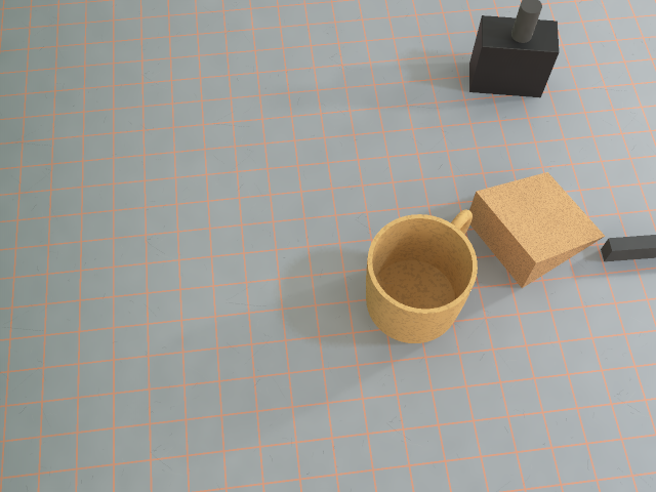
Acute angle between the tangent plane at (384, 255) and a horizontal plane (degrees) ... 87
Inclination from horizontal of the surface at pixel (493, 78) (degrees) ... 90
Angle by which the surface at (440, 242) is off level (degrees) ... 88
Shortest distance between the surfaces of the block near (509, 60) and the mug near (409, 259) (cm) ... 17.2
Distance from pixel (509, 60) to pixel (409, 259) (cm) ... 22.4
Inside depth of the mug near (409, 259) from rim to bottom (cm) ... 7.5
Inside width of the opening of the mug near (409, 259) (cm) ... 8.2
